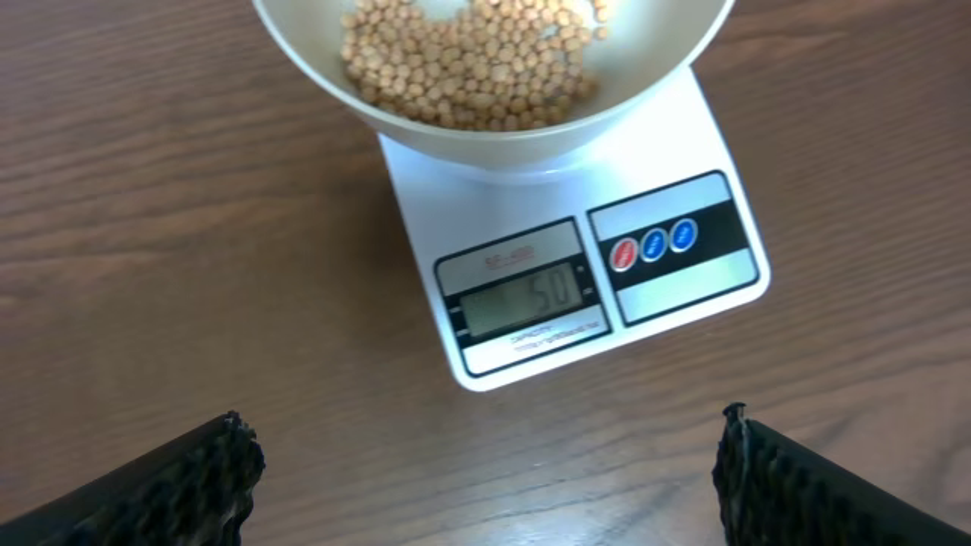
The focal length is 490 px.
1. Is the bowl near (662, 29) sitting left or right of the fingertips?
right
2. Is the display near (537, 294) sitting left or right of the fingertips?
right
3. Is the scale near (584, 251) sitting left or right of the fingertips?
right
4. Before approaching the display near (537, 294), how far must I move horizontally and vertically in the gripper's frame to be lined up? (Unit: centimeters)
right: 2.2; down: 3.3
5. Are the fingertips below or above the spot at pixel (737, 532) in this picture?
above
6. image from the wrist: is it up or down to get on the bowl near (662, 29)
up
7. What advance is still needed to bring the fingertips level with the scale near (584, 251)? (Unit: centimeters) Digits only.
13.3
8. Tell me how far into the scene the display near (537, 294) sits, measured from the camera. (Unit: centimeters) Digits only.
22.0
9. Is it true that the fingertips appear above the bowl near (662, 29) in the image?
no
